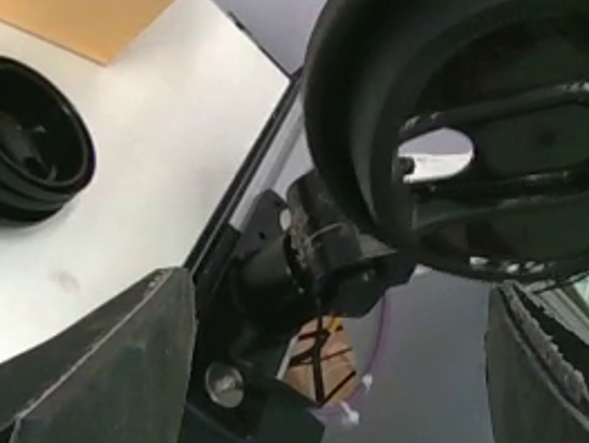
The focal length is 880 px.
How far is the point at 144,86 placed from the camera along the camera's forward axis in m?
0.655

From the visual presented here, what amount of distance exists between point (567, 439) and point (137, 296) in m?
0.070

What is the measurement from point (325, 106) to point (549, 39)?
4.2 centimetres

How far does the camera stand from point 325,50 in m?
0.158

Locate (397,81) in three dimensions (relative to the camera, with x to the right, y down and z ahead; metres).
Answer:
(0.018, -0.024, 0.148)

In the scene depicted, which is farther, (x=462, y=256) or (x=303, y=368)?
(x=303, y=368)

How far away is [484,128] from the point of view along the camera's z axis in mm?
159

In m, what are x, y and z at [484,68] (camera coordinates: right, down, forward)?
(0.033, -0.027, 0.150)

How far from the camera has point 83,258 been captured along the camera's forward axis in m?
0.545

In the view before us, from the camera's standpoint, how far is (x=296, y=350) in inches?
25.03

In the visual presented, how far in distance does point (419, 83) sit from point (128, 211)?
45.7 centimetres

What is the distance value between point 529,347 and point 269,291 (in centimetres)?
47.0

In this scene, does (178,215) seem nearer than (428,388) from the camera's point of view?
Yes

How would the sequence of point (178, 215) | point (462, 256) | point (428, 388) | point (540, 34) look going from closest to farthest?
point (540, 34), point (462, 256), point (178, 215), point (428, 388)

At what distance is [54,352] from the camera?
0.107 metres

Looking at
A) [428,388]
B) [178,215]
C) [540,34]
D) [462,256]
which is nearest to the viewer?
[540,34]

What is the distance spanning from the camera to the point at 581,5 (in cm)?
14.1

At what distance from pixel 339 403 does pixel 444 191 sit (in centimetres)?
48.6

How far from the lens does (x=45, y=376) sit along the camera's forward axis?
0.325 ft

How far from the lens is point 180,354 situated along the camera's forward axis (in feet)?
0.481

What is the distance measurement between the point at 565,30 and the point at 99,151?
481 millimetres

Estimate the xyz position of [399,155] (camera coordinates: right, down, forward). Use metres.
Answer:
(0.020, -0.013, 0.165)

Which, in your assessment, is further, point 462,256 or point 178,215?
point 178,215
